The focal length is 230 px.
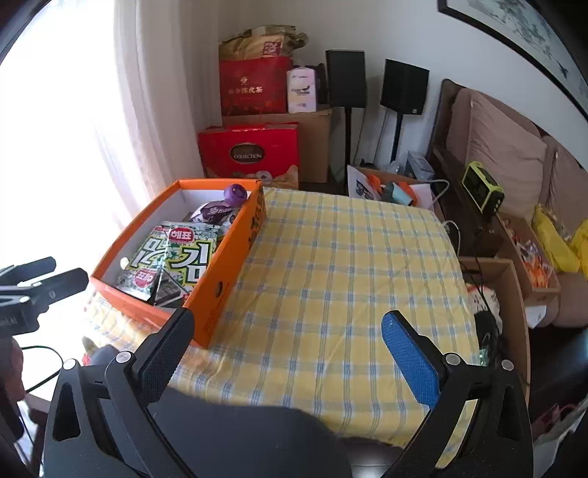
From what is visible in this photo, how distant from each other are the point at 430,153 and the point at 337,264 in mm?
937

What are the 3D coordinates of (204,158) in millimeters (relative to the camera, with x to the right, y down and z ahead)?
(-284, -289, 691)

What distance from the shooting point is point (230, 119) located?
66.8cm

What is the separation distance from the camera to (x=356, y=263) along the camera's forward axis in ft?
1.027

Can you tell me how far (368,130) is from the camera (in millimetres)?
936

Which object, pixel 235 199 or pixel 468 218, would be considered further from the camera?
pixel 468 218

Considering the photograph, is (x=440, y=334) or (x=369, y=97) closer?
(x=440, y=334)

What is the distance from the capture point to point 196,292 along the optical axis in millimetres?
197

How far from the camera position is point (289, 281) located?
296 mm

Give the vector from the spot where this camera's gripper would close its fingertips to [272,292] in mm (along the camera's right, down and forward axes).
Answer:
(-22, 25, 153)

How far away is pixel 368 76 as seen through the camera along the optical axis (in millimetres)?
771

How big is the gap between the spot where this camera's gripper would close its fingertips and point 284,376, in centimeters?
12.5

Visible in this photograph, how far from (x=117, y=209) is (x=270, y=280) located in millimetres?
443

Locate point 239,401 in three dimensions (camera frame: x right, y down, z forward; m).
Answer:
(-0.048, 0.155, 0.179)

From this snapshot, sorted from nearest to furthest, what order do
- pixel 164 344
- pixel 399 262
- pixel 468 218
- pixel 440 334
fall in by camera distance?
pixel 164 344 < pixel 440 334 < pixel 399 262 < pixel 468 218

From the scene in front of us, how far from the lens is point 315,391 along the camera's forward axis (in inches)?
7.55

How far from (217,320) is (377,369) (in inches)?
7.51

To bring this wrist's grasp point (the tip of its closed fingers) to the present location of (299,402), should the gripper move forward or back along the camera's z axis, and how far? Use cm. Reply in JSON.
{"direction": "forward", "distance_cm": 5.3}

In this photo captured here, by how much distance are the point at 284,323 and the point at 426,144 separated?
113.0 centimetres

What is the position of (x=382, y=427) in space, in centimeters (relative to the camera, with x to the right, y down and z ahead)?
(9.0, 17.8, 15.1)

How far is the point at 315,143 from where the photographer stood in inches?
27.58

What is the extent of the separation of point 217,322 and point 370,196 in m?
0.658

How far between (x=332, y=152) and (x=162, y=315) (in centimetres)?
102.6

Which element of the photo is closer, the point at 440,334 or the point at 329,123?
the point at 440,334

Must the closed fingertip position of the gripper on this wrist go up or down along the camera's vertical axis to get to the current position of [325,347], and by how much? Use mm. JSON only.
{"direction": "down", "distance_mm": 77}

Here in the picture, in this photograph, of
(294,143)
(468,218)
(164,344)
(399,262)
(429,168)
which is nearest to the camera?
(164,344)

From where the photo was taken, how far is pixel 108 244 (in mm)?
454
